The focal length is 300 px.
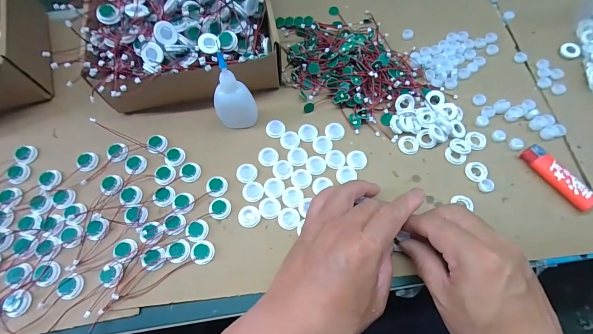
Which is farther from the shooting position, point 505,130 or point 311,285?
point 505,130

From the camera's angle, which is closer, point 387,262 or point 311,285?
point 311,285

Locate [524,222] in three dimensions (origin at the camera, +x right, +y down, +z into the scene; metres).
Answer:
(0.238, 0.058, 0.312)

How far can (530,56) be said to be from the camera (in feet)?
1.327

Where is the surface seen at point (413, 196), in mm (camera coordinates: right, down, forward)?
(107, 27, 273)

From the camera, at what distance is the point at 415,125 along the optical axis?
35.5cm

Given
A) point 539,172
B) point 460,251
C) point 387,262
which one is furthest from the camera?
point 539,172

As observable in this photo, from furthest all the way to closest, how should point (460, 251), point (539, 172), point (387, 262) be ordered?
point (539, 172)
point (387, 262)
point (460, 251)

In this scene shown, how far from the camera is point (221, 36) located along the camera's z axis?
1.074 ft

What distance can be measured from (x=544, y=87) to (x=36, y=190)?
0.606 metres

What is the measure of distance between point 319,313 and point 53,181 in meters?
0.316

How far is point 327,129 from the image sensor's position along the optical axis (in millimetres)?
356

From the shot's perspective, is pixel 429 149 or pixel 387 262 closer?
pixel 387 262

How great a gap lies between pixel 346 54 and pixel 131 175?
0.291 meters

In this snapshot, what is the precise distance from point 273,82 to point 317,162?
0.374 ft

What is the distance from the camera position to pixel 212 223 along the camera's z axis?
31.3 centimetres

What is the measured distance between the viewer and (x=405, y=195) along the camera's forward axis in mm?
272

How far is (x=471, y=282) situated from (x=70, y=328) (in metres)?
0.347

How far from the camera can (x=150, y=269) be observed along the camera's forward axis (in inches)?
11.40

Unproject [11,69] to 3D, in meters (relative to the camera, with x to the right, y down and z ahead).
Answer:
(-0.308, -0.106, 0.323)

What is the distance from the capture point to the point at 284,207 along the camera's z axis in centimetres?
31.9

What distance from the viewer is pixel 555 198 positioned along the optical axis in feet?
1.050

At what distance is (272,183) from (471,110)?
261mm
